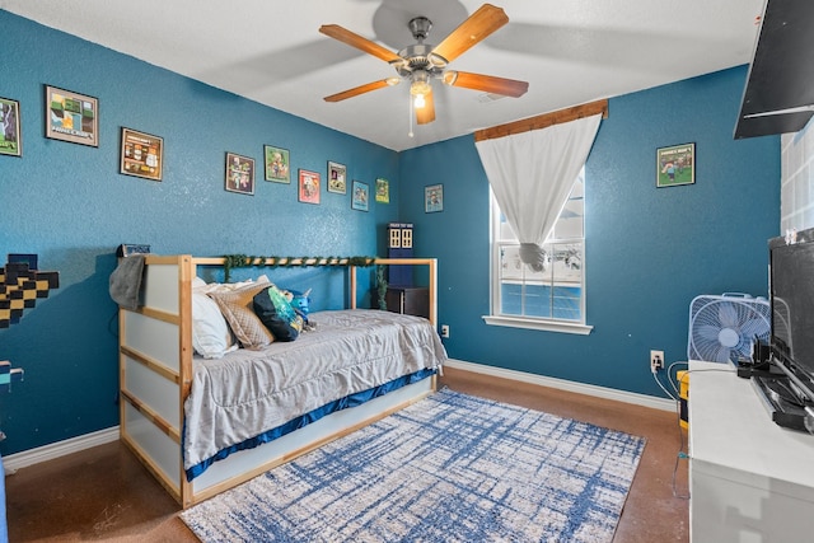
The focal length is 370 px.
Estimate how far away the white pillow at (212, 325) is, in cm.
188.0
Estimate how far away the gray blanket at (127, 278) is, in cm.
202.5
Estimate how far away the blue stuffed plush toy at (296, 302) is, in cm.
285.1
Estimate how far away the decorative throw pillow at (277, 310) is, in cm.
217.2
